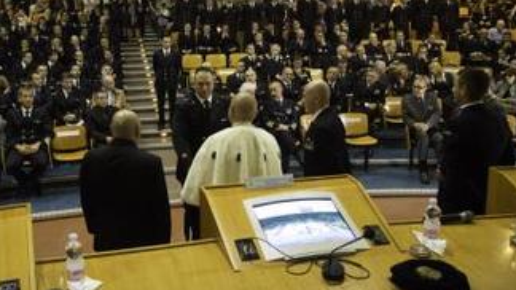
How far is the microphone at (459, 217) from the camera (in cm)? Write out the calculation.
Opposite edges: (440, 217), (474, 217)
Physical span across the line of sight ≈ 18.2 cm
Span in pixels = 474 - 440 = 34 px
Focal length ≈ 540 px
Distance = focal length * physical span / span in pixels = 540 * 18.2 / 34 = 289.1 cm
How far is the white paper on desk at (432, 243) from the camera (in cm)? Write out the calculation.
Opposite edges: (414, 238), (446, 247)
Physical span across the line of sight ≈ 16.0 cm
Span in pixels = sqrt((446 - 414)^2 + (247 - 238)^2) = 33 px
Distance = focal length * physical span / span in pixels = 540 * 16.0 / 33 = 261.8 cm
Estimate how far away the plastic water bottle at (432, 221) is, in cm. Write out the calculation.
Opposite edges: (433, 198), (429, 238)
Physical span across the line of sight ≈ 19.5 cm
Span in pixels = sqrt((433 - 429)^2 + (238 - 198)^2) = 40 px
Distance = focal length * physical span / span in pixels = 540 * 19.5 / 40 = 263.2 cm
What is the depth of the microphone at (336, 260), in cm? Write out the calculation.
Opposite edges: (321, 273), (376, 234)
Physical span across the line of sight ≈ 28.7 cm
Span in pixels = sqrt((376 - 321)^2 + (273 - 234)^2) = 67 px
Distance = focal length * physical span / span in pixels = 540 * 28.7 / 67 = 231.3 cm
